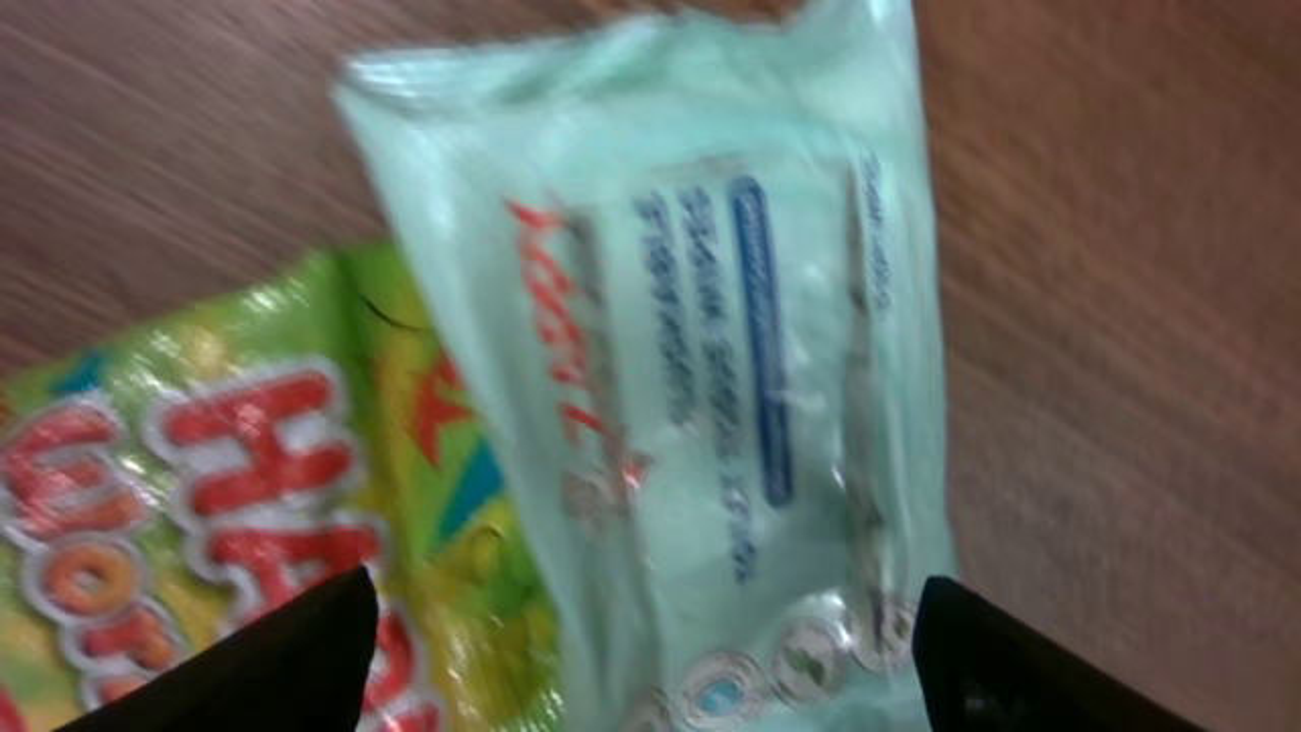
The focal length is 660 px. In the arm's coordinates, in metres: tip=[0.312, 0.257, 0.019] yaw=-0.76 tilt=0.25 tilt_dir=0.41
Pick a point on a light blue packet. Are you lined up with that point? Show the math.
Light blue packet: pixel (653, 181)
Spot straight below the gripper: (640, 587)
Offset right in the image ≈ 0.002 m
Offset up in the image ≈ 0.059 m
Image right, in the arm's axes = (cos(yaw), sin(yaw)) = (cos(-0.76), sin(-0.76)) = (0.725, -0.689)
Image up, in the arm's axes = (-sin(yaw), cos(yaw)) = (0.689, 0.725)
Move = offset right * image right + offset up * image up = 0.002 * (0.725, -0.689) + 0.059 * (0.689, 0.725) = (0.042, 0.041) m
New position = tip + move = (0.312, 0.257) + (0.042, 0.041) = (0.354, 0.298) m
Distance to move = sqrt(0.042^2 + 0.041^2) = 0.059 m
Lined up (within 0.02 m)? 0.059 >= 0.02, so no
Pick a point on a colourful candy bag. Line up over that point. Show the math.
Colourful candy bag: pixel (246, 450)
Spot straight below the gripper: (640, 587)
Offset right in the image ≈ -0.057 m
Offset up in the image ≈ 0.022 m
Image right, in the arm's axes = (cos(yaw), sin(yaw)) = (cos(-0.76), sin(-0.76)) = (0.725, -0.689)
Image up, in the arm's axes = (-sin(yaw), cos(yaw)) = (0.689, 0.725)
Move = offset right * image right + offset up * image up = -0.057 * (0.725, -0.689) + 0.022 * (0.689, 0.725) = (-0.026, 0.055) m
New position = tip + move = (0.312, 0.257) + (-0.026, 0.055) = (0.286, 0.312) m
Distance to move = sqrt((-0.026)^2 + 0.055^2) = 0.061 m
Already lined up (within 0.02 m)? 0.061 >= 0.02, so no
